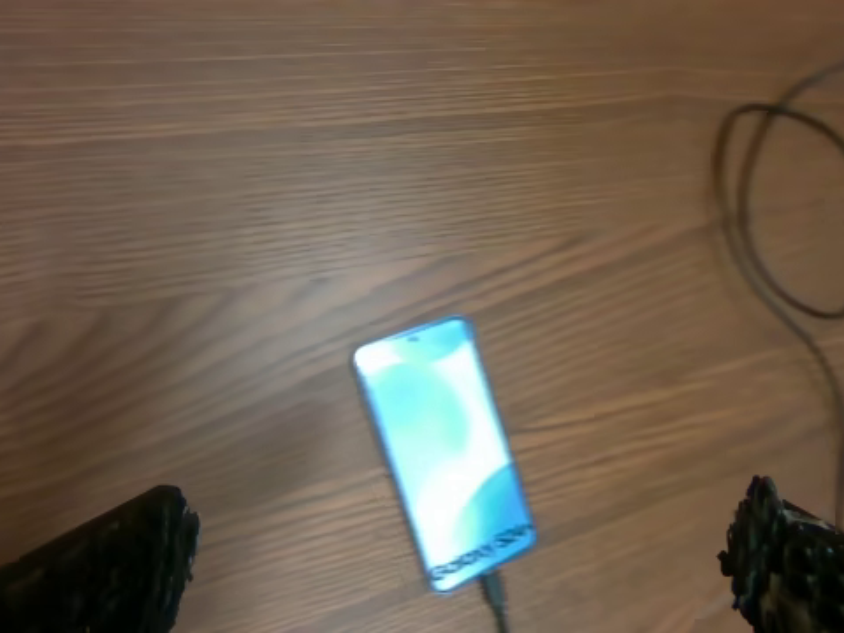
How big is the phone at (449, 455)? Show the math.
Real span ≈ 15.7 cm
Edges: (408, 331), (488, 570)
Apparent span = √((488 − 408)² + (570 − 331)²) = 252 px
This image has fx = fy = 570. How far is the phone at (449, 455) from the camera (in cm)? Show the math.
Distance = focal length × real span ÷ apparent span = 570 × 15.7 ÷ 252 = 35.5 cm
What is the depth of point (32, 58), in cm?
29.6
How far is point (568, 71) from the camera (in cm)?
42.6
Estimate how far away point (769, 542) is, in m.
0.088
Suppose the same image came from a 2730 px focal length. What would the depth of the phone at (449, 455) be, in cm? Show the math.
Distance = focal length × real span ÷ apparent span = 2730 × 15.7 ÷ 252 = 170.1 cm
